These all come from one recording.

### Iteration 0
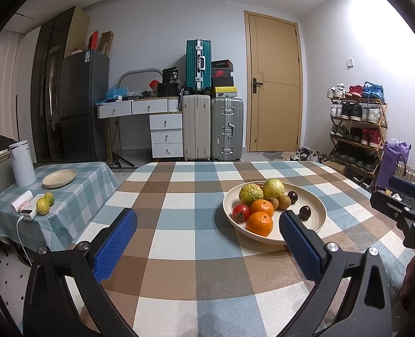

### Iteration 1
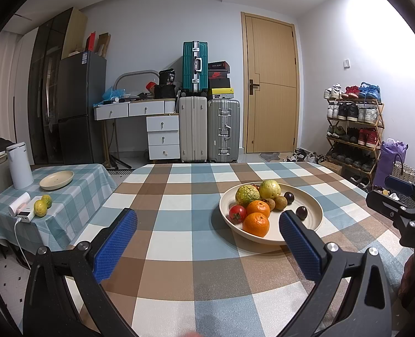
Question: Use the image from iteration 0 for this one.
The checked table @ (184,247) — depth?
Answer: About 24.1 cm from the camera.

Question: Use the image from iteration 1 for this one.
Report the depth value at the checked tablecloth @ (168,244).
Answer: 24.7 cm, roughly.

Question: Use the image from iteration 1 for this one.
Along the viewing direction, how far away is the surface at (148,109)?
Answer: 177.0 cm, roughly.

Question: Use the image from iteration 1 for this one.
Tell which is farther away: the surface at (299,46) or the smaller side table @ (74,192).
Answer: It would be the surface at (299,46).

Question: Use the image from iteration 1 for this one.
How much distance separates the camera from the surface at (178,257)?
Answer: About 22.3 cm.

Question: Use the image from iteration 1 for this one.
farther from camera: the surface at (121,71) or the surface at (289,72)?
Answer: The surface at (289,72) is the more distant one.

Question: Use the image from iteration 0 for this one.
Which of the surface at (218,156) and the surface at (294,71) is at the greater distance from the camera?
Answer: The surface at (294,71) is farther.

